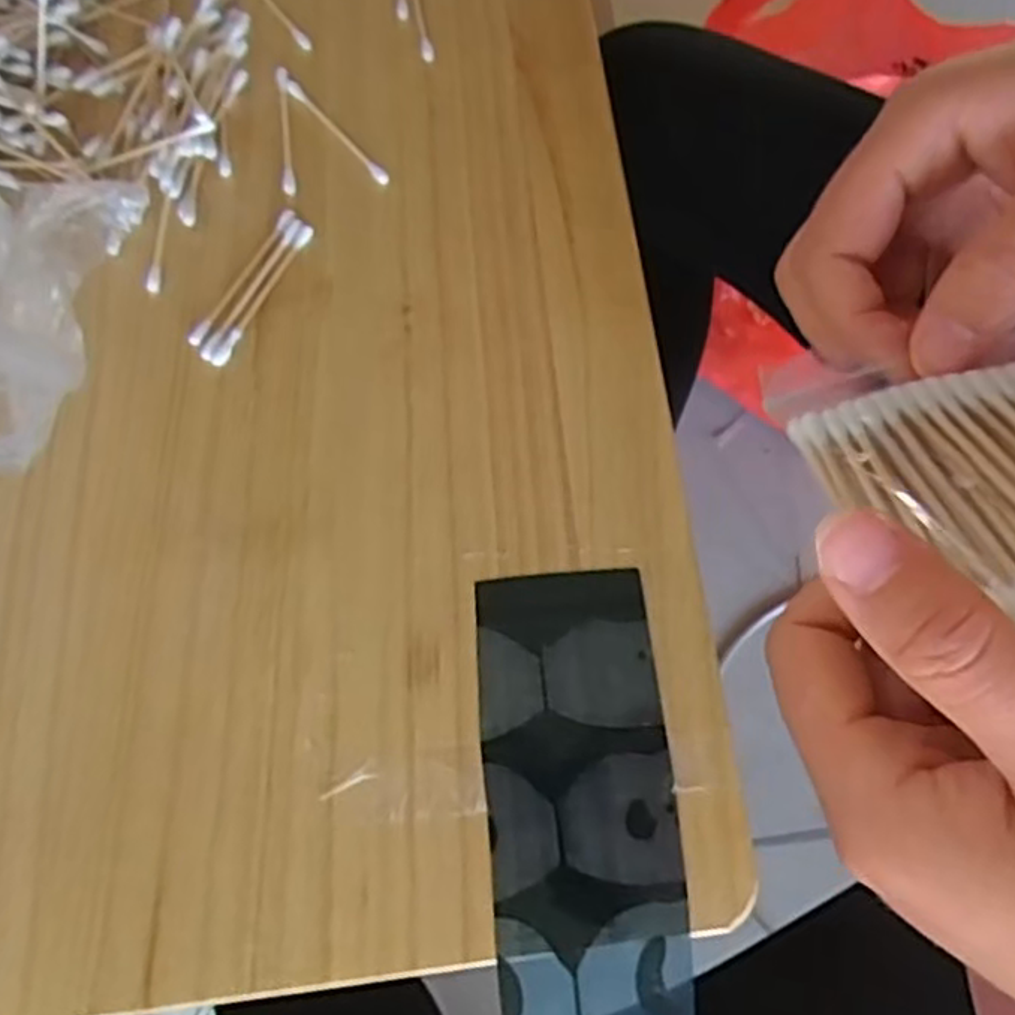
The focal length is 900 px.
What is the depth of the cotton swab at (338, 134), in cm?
40.9
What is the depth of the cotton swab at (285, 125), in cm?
40.7
